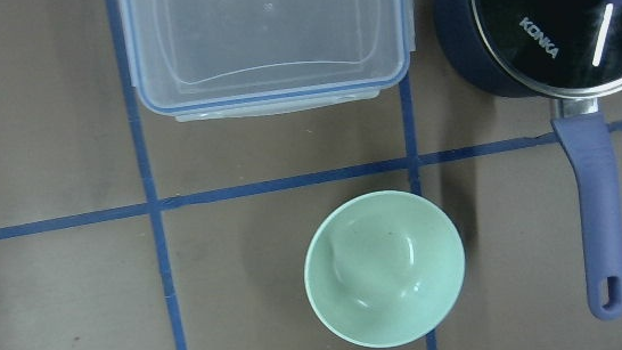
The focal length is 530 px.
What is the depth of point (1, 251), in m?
0.472
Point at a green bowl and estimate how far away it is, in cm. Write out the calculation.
Pixel: (385, 259)
Edge pixels: (304, 269), (464, 269)
Size in pixels = 464 - 304 = 160 px
Actual size ≈ 13.4 cm
Depth = focal length · actual size / size in pixels = 530 · 13.4 / 160 = 44.4 cm
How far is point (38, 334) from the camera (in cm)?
48.8
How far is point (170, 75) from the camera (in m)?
0.380
